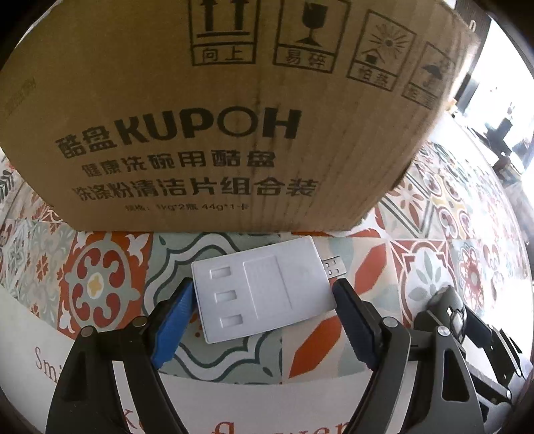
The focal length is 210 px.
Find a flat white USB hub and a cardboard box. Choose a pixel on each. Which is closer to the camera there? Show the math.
Flat white USB hub: at (263, 286), depth: about 10.9 cm
Cardboard box: at (213, 113), depth: about 5.6 cm
Comparison: 5.6 < 10.9
Closer: cardboard box
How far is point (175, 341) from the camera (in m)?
0.076
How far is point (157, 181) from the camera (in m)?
0.082
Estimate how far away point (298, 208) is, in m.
0.109
